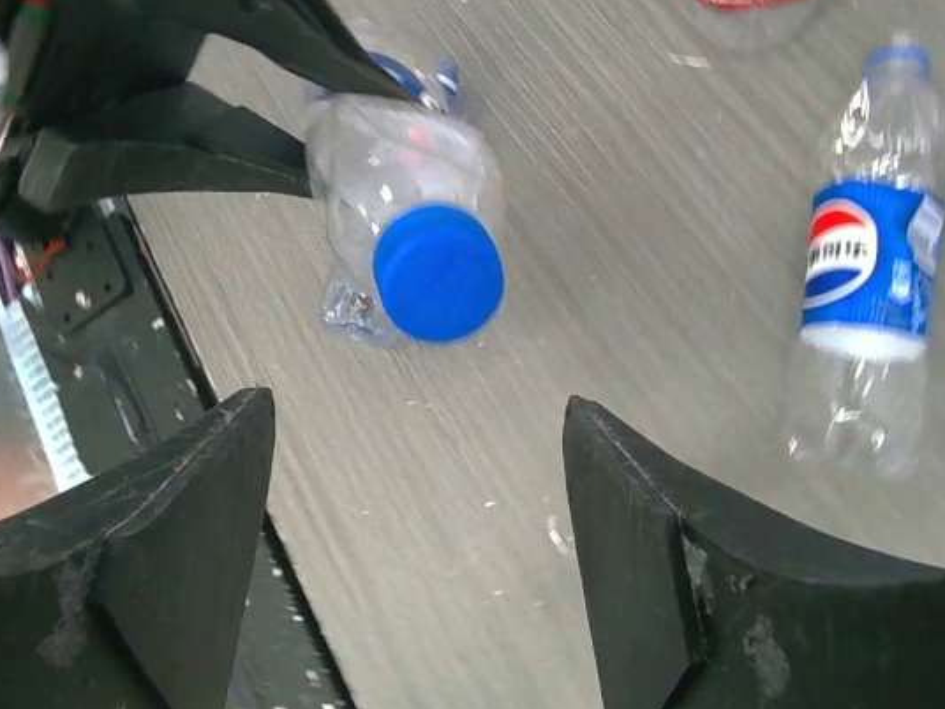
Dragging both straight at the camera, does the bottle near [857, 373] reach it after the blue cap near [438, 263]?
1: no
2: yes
2
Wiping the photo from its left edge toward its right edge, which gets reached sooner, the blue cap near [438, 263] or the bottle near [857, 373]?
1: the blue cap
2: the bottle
1
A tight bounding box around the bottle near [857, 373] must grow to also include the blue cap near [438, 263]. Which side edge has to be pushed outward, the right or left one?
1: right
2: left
2
